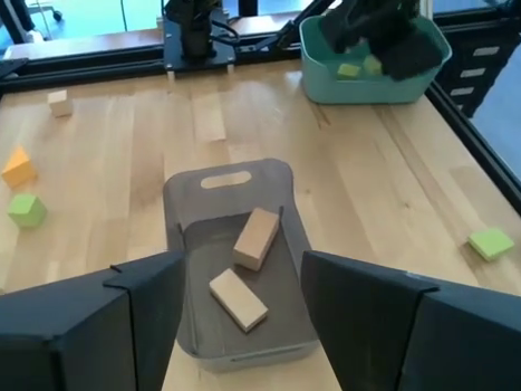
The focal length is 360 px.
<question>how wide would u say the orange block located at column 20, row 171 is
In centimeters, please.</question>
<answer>~4.1 cm</answer>
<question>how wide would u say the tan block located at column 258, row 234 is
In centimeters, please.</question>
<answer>~3.4 cm</answer>
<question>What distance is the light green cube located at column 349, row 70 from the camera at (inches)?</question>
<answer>~22.0 in</answer>
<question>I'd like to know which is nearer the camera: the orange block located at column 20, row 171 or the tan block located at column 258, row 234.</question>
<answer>the tan block</answer>
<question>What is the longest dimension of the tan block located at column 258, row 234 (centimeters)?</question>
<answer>~6.9 cm</answer>
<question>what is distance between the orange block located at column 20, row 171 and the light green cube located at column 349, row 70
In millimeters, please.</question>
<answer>~514 mm</answer>
